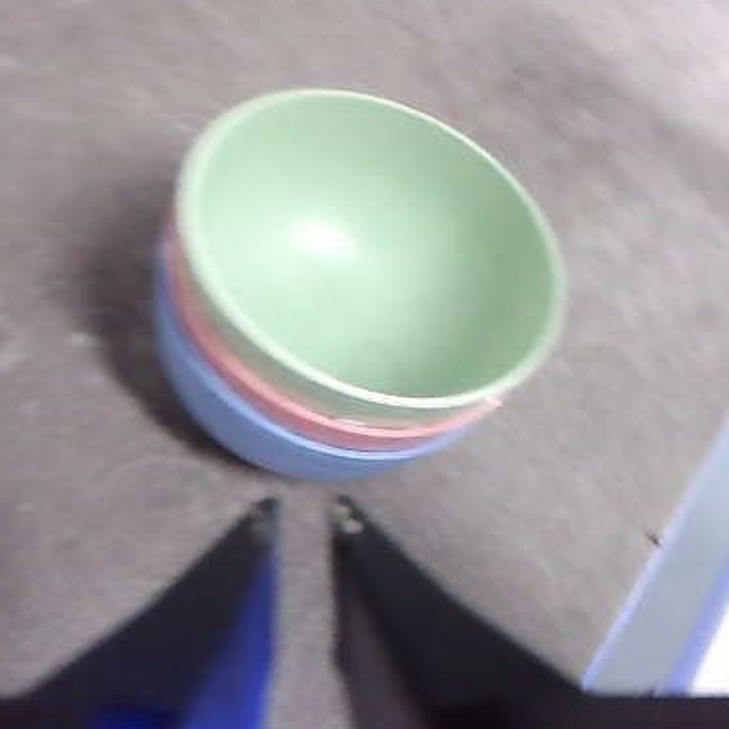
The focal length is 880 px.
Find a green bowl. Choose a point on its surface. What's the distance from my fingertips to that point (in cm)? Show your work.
Where the fingertips would meet: at (305, 527), depth: about 13.3 cm
Green bowl: at (375, 264), depth: about 41.7 cm
Ahead = object depth - fingertip depth = 41.7 - 13.3 = 28.4 cm
Right of the fingertips: about 3.3 cm
Down from the fingertips: about -6.7 cm
Distance = sqrt(ahead^2 + right^2 + down^2) = sqrt(28.4^2 + 3.3^2 + (-6.7)^2) = 29.4 cm
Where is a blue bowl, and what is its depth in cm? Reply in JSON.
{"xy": [223, 414], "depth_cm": 32.6}
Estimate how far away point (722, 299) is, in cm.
56.9
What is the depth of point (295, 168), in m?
0.386
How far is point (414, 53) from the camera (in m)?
0.606
